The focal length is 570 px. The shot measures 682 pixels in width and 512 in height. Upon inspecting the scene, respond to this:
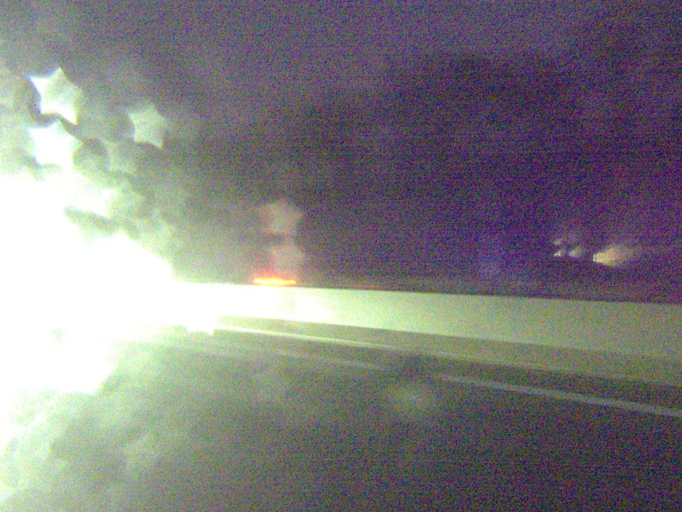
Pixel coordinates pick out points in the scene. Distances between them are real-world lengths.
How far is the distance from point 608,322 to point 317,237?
41053mm

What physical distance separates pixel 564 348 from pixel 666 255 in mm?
27869

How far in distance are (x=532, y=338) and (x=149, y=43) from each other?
7.27 metres

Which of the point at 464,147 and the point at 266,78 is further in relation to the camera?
the point at 464,147

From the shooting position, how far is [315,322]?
33.3ft

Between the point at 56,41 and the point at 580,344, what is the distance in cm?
718

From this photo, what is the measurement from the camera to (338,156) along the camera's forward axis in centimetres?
5048

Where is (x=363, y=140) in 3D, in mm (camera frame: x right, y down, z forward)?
(2068, -10357, 52503)

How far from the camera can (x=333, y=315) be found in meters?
9.85

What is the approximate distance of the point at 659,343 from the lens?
672 cm

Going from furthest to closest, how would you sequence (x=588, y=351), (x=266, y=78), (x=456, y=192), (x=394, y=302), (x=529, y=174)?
(x=529, y=174)
(x=456, y=192)
(x=394, y=302)
(x=588, y=351)
(x=266, y=78)

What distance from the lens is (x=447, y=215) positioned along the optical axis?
1754 inches

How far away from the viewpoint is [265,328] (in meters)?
10.8

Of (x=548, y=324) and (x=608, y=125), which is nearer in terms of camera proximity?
(x=548, y=324)

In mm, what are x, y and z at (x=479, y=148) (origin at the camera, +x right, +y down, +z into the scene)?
(11668, -8770, 48441)

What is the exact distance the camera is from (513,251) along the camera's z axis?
1287 inches

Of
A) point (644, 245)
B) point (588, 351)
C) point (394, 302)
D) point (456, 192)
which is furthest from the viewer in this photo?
point (456, 192)

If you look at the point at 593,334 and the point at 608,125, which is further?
the point at 608,125

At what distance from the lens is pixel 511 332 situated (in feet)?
25.7

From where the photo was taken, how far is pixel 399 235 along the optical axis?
4802 centimetres

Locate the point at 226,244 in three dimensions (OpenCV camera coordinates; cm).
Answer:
(-1173, -109, 5808)

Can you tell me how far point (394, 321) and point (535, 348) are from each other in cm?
229

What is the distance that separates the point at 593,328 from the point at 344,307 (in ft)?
13.1
